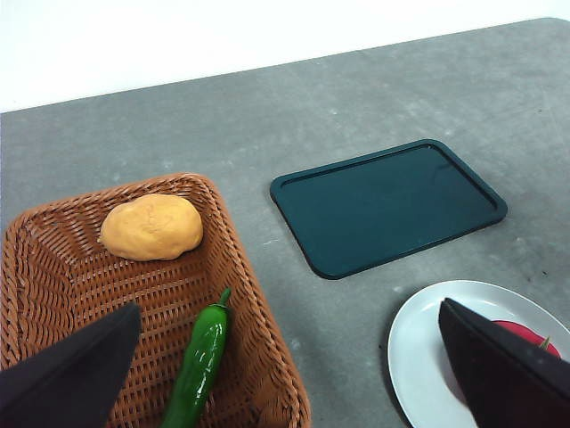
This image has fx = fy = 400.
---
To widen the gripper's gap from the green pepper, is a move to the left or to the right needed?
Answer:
right
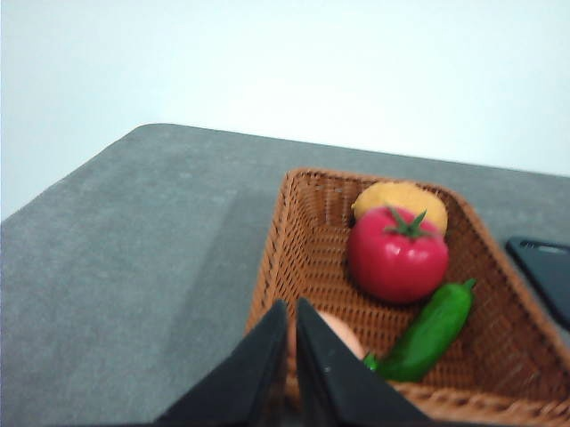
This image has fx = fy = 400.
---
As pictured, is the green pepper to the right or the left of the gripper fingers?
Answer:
right
